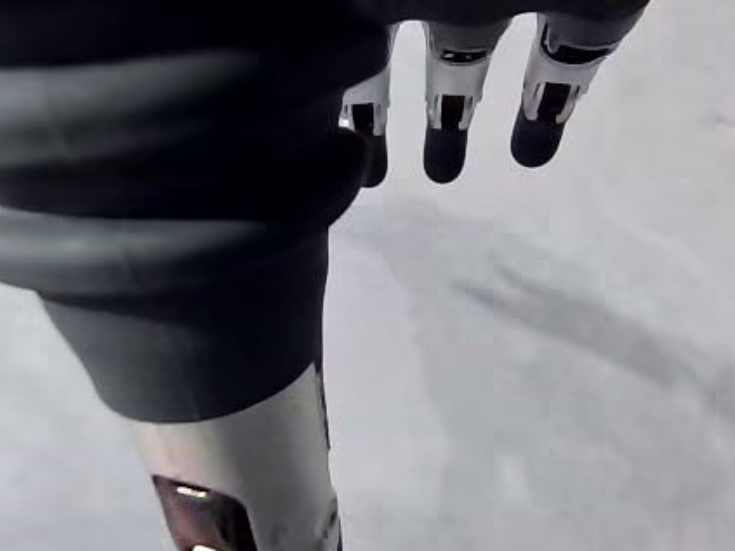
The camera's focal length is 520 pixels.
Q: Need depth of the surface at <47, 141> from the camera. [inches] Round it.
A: Its depth is about 2 inches.
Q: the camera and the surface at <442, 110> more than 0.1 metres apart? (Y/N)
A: Y
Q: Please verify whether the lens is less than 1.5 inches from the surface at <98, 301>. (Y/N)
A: N
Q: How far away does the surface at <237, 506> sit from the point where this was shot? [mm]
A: Looks like 69 millimetres.
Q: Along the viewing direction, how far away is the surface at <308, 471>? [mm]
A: The depth is 74 millimetres.
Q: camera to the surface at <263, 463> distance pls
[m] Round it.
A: Its depth is about 0.07 metres.
